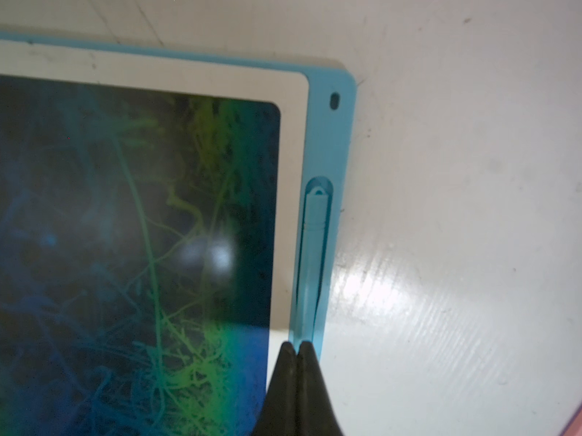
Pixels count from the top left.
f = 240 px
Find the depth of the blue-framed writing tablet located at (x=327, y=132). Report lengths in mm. 82 millimeters.
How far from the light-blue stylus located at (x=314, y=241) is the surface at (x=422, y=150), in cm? My estimate is 5.1 centimeters.
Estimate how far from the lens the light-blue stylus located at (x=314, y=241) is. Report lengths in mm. About 94 millimeters.
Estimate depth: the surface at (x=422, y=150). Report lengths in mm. Roughly 88 millimeters.
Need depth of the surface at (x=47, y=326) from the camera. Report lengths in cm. Looks like 10.0 centimeters.
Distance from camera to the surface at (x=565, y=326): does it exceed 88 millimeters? Yes.
